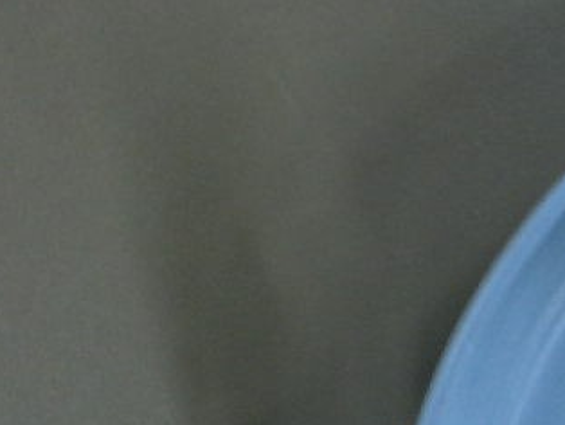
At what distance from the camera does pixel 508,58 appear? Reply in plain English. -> 15.5 centimeters, roughly.
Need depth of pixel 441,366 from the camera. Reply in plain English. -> 16.2 centimeters or so.
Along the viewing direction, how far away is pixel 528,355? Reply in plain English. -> Somewhere near 15.5 centimeters.
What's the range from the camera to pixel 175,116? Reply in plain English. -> Roughly 15.2 centimeters from the viewpoint.
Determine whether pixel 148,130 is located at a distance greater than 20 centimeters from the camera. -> no
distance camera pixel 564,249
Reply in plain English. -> Pixel 564,249 sits about 15.4 centimeters away.
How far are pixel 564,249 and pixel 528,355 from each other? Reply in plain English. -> Close to 2.1 centimeters.
